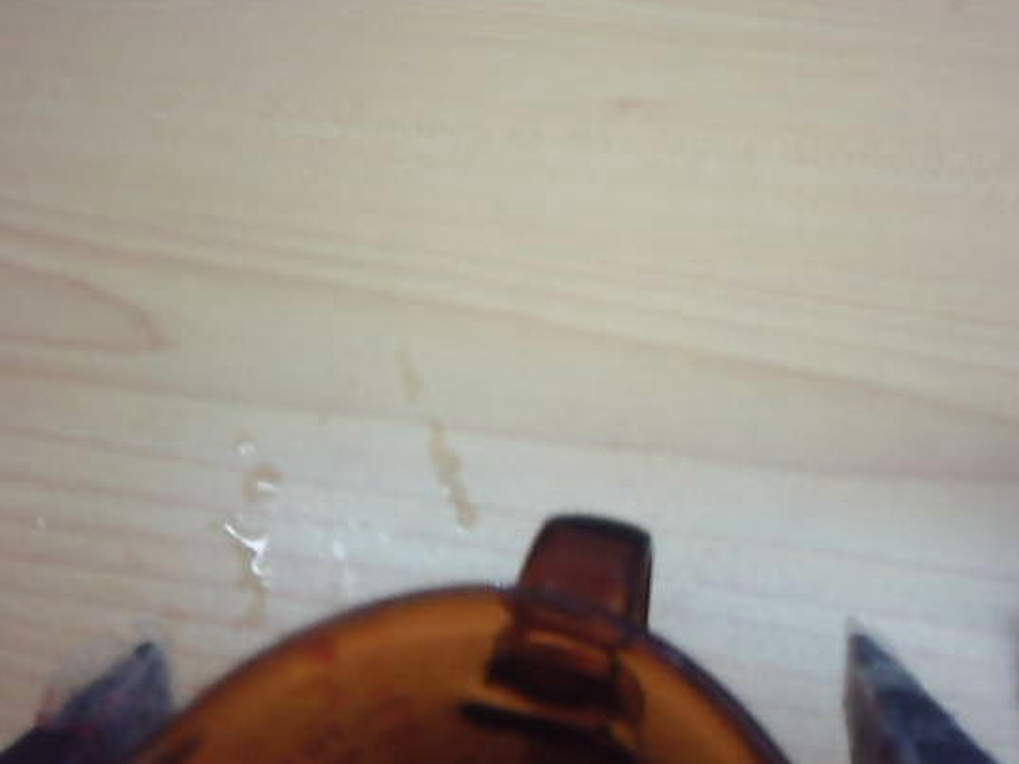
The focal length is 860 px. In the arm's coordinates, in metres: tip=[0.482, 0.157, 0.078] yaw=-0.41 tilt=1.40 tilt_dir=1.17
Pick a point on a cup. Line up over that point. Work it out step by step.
Cup: at (463, 700)
Spot straight below the gripper: (506, 653)
Offset right in the image ≈ -0.002 m
Offset up in the image ≈ -0.011 m
Image right, in the arm's axes = (cos(yaw), sin(yaw)) = (cos(-0.41), sin(-0.41)) = (0.917, -0.399)
Image up, in the arm's axes = (-sin(yaw), cos(yaw)) = (0.399, 0.917)
Move = offset right × image right + offset up × image up = -0.002 × (0.917, -0.399) + (-0.011) × (0.399, 0.917) = (-0.006, -0.009) m
Target = tip + move = (0.482, 0.157) + (-0.006, -0.009) = (0.476, 0.148) m
Distance to move = √((-0.006)² + (-0.009)²) = 0.011 m
Lined up before moving (within 0.02 m)? 0.011 < 0.02, so yes
